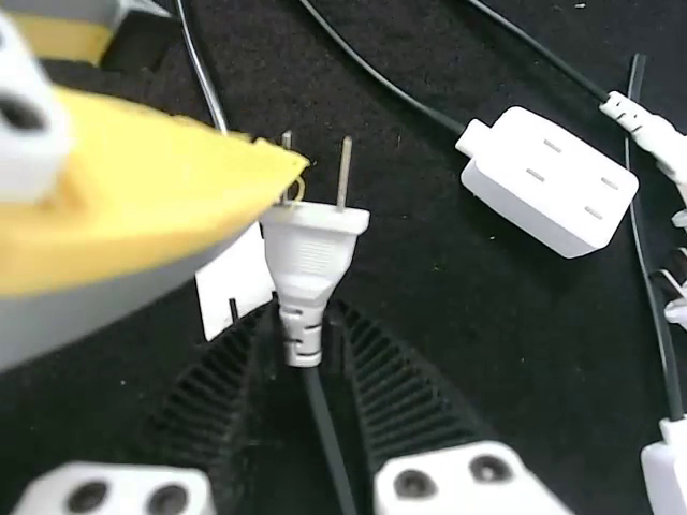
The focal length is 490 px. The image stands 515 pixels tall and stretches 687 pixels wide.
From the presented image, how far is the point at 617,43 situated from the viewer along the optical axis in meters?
0.187

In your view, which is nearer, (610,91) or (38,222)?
(38,222)

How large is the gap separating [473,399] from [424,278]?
1.71 inches

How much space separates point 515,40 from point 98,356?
18.1 centimetres

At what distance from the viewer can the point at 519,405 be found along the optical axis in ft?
0.541

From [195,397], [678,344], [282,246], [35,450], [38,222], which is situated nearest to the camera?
[38,222]

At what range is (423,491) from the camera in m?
0.075

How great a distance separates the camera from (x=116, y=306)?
0.173ft

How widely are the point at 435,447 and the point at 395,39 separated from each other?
0.143 m

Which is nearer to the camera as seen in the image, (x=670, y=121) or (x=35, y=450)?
(x=35, y=450)

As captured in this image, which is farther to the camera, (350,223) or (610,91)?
(610,91)

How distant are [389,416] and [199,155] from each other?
5.7 cm

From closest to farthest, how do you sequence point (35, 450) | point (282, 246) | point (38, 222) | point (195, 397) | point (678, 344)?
point (38, 222)
point (195, 397)
point (282, 246)
point (35, 450)
point (678, 344)

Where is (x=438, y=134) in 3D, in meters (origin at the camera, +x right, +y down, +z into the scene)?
(0.036, -0.041, 0.173)

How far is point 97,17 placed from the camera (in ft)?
0.284

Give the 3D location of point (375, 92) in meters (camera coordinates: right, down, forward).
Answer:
(0.013, -0.056, 0.172)

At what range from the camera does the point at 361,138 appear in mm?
169

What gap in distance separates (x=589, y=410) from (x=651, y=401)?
2.4cm

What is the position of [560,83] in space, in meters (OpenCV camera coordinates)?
(0.083, -0.062, 0.182)

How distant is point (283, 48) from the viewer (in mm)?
169

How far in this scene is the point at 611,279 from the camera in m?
0.175

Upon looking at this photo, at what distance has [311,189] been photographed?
165 millimetres

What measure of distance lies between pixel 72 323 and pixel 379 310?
12.1cm
